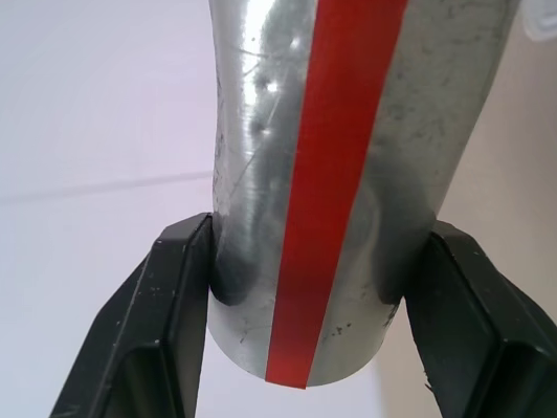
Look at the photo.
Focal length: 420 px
Query: Distance of the surface at (241, 227) relative to the surface at (455, 37)?
Result: 1.7 in
Query: How far does the camera sit from the surface at (455, 37)?
Result: 2.2 in
Query: How far does the surface at (405, 165) lie from the point of view of this shot?
Result: 2.5 in
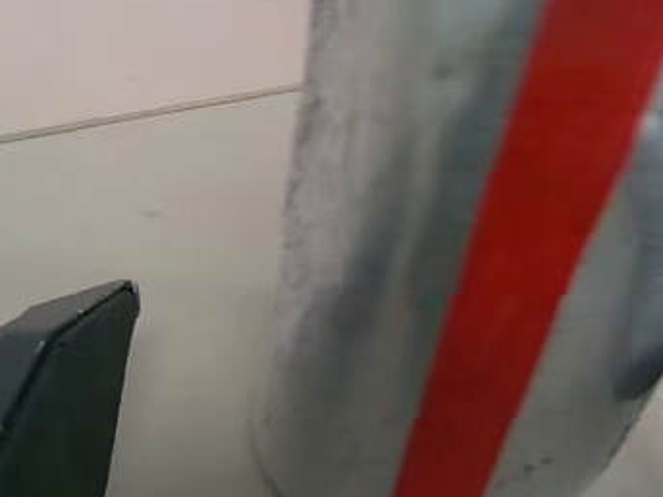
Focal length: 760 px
Query: Distance of the surface at (609, 451) relative to the surface at (72, 341)?
Result: 2.6 in
Query: How far does the camera sit from the surface at (640, 334)?
Result: 3.2 in
Query: How far does the surface at (660, 345) lie from the point of view of this shot?
Result: 3.2 in
